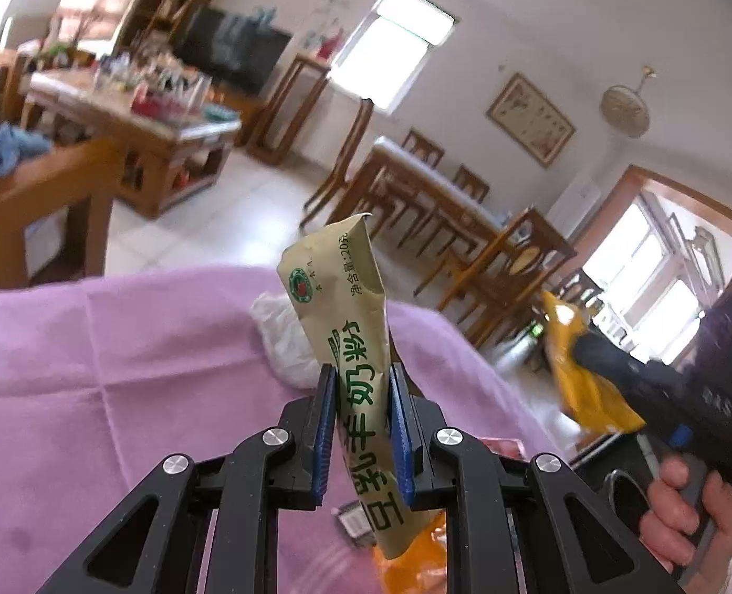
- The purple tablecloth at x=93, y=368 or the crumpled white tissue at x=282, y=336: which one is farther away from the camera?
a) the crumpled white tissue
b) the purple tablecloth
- a
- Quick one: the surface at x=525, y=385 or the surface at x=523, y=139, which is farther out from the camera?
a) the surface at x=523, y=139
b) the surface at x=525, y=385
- a
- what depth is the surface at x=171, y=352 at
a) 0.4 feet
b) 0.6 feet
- b
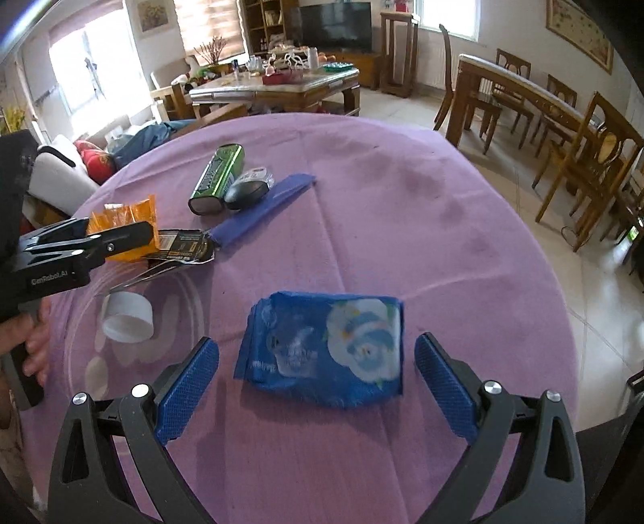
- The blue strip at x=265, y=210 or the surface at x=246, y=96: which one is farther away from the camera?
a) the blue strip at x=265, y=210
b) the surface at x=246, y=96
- b
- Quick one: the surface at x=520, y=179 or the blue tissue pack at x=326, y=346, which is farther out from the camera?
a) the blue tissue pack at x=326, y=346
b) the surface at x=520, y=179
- b
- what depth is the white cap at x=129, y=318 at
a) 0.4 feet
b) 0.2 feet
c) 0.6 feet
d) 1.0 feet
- a
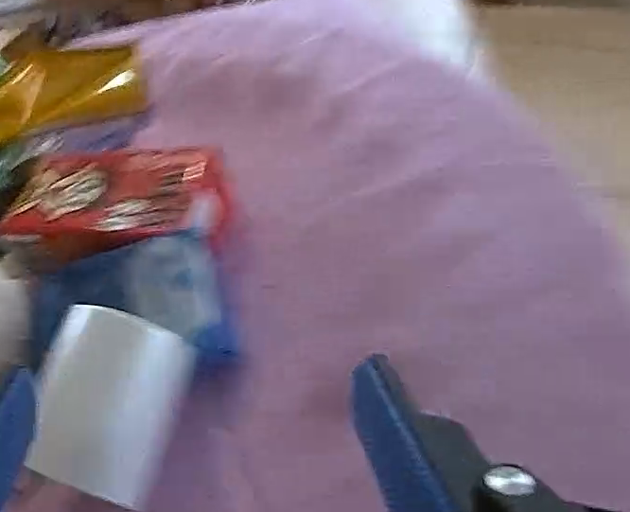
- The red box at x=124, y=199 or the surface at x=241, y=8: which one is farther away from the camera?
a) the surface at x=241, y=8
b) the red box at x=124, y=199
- a
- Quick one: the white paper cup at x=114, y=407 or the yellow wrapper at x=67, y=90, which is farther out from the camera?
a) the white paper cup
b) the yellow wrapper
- b
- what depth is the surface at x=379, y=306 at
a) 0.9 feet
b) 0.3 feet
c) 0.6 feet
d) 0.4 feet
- c
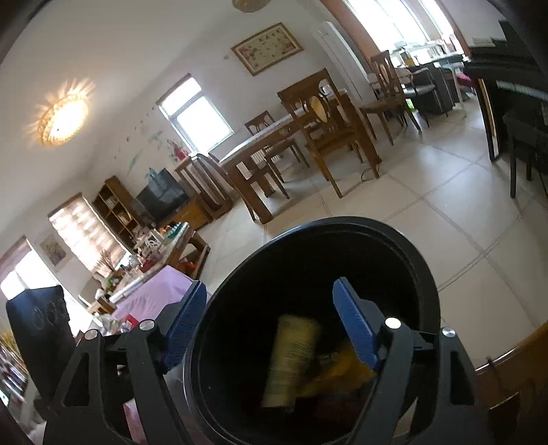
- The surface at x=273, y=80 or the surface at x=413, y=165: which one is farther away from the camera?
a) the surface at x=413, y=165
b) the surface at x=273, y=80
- b
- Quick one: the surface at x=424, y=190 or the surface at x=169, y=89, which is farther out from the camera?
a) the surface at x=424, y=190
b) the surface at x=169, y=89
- b
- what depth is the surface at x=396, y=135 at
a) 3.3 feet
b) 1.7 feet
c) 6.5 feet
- c
